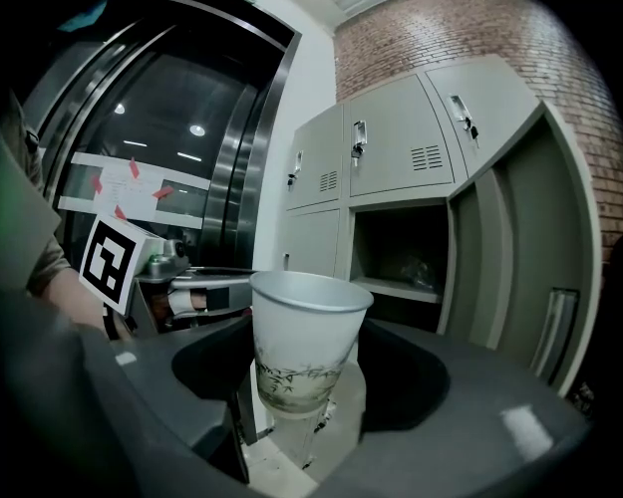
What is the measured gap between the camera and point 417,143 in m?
0.28

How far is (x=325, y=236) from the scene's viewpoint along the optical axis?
458 millimetres

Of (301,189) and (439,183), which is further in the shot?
(301,189)

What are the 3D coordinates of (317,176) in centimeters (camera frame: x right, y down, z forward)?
(2.2, -25.8, 50.5)

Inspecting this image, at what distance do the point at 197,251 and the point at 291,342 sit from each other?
0.72 meters

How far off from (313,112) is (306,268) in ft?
3.31

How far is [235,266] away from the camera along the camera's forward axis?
50.9 cm

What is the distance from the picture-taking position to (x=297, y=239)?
543 mm

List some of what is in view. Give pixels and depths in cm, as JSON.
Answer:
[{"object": "white paper cup", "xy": [308, 339], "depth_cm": 5.7}]

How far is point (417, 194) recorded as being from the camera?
286mm

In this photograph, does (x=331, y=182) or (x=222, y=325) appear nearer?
(x=222, y=325)

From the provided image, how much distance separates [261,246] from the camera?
1.954 ft

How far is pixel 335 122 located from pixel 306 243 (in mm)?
477

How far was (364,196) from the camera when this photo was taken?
37.8 centimetres

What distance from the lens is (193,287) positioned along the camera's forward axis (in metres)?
0.10

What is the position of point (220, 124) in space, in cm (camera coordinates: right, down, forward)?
(-48.0, -66.3, 58.2)

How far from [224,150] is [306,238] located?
637mm

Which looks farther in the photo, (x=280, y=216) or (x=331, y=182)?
(x=280, y=216)
